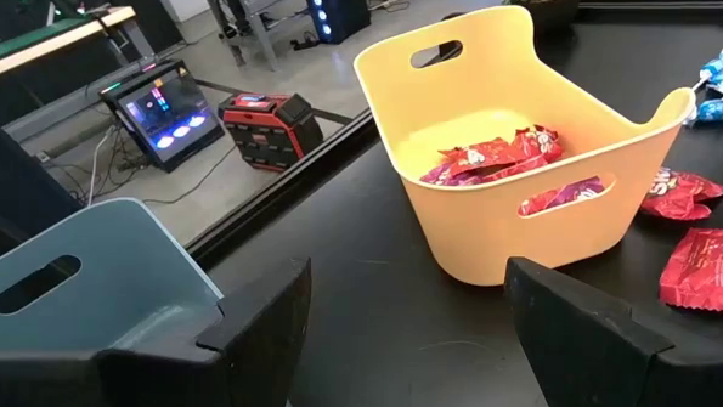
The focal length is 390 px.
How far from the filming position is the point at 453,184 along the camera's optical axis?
369mm

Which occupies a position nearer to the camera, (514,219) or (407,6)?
(514,219)

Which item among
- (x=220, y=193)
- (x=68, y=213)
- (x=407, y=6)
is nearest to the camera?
(x=68, y=213)

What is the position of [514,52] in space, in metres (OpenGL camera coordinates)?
(0.162, 0.159, -0.412)

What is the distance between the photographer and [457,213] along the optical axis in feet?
0.76

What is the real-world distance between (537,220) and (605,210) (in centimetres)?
4.8

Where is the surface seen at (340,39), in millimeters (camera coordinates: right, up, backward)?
(-170, 1386, -3341)

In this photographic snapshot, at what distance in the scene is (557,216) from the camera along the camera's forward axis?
243mm

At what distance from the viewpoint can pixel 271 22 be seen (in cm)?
348.4

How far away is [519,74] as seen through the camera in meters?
0.42

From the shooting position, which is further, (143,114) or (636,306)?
(143,114)

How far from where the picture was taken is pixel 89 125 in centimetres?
267.0

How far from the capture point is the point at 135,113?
7.572 feet

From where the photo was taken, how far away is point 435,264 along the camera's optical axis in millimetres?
337

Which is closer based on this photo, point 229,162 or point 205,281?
point 205,281

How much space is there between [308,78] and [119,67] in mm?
1286

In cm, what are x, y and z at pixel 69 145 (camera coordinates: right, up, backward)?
(-190.4, 38.1, -261.3)

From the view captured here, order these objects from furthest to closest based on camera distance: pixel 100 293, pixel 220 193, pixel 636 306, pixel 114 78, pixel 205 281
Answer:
pixel 114 78 → pixel 220 193 → pixel 100 293 → pixel 636 306 → pixel 205 281

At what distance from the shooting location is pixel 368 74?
1.340 ft

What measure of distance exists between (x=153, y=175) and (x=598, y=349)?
279.7 cm

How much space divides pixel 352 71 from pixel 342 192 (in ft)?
8.39

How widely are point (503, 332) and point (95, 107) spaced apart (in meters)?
2.97

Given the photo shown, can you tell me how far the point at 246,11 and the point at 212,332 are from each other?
3.42 metres
